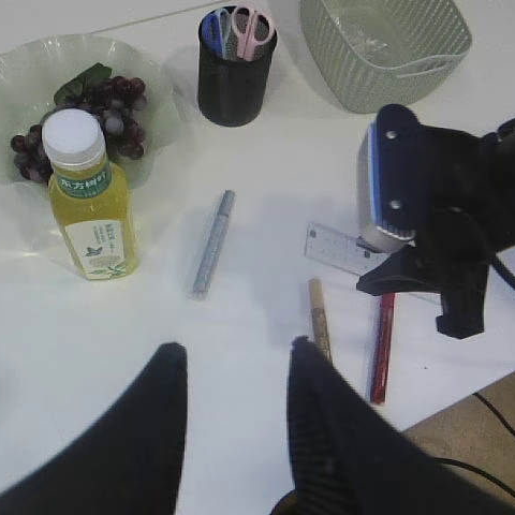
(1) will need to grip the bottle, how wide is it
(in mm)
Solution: 59mm
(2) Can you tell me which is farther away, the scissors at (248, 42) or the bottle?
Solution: the scissors
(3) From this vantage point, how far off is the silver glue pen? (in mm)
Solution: 539mm
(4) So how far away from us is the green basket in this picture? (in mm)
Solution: 684mm
